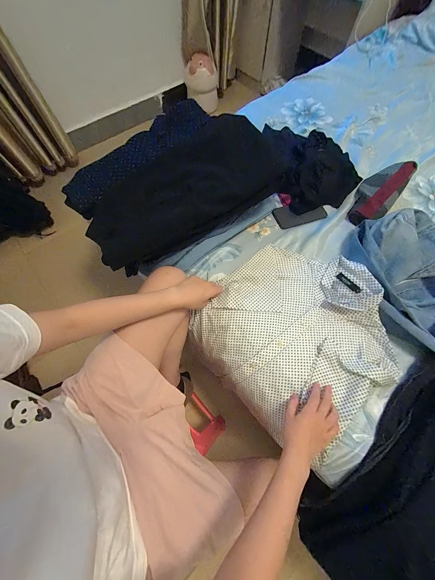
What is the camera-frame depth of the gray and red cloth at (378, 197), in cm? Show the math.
Edges: (400, 163), (355, 226)
Physical size across the line of sight ≈ 25.0 cm
Apparent size = √((400 − 355)² + (226 − 163)²) = 77 px
Focal length ≈ 220 px
Distance = focal length × physical size ÷ apparent size = 220 × 25.0 ÷ 77 = 71.4 cm
